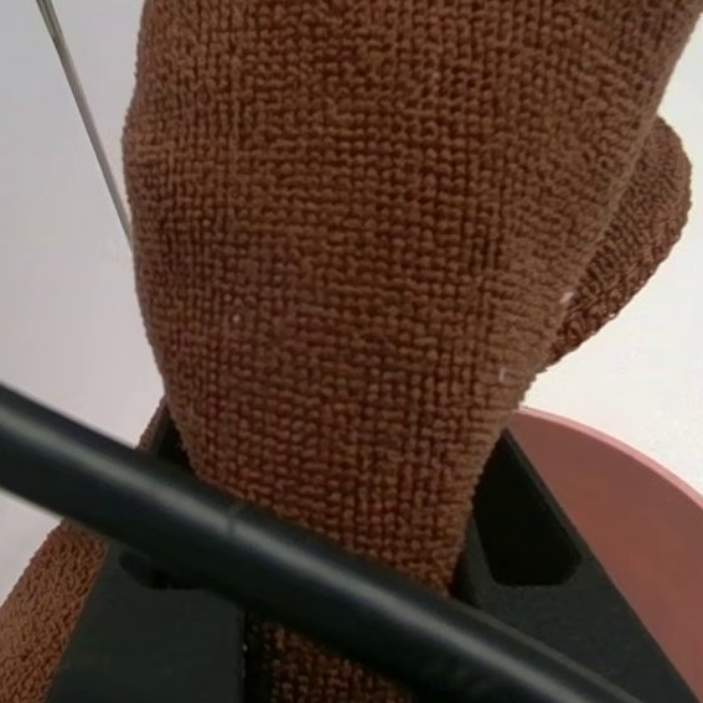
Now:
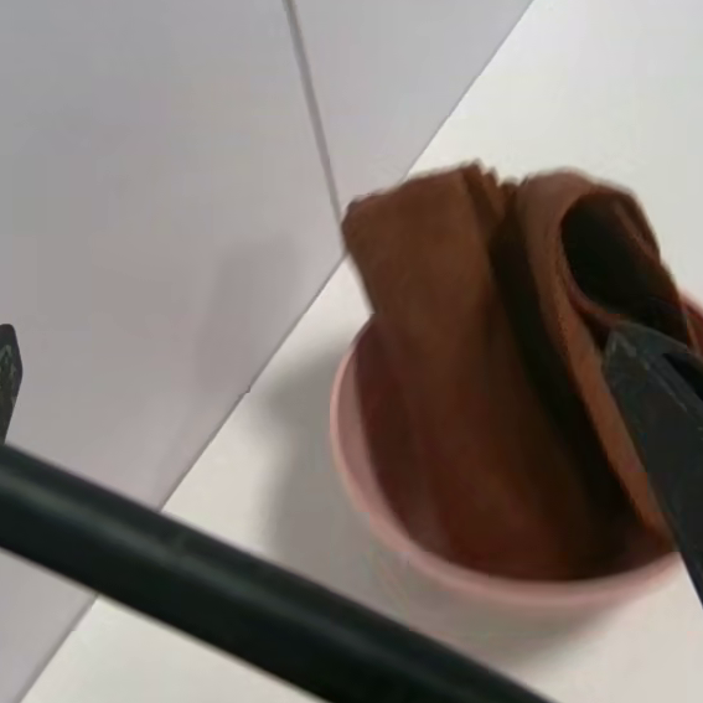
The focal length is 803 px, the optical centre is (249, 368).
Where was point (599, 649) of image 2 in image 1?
out of view
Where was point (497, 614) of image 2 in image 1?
out of view
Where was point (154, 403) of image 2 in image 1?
out of view
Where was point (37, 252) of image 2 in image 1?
out of view
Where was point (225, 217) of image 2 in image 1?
out of view
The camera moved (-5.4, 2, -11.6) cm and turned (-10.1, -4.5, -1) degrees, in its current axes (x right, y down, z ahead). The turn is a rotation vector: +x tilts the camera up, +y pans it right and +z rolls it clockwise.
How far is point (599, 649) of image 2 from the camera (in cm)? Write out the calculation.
Match in image 1: out of view, so can't triangulate
Depth by eye ≈ 30.2 cm
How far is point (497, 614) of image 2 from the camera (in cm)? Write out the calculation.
Match in image 1: out of view, so can't triangulate
Depth by eye ≈ 31.9 cm
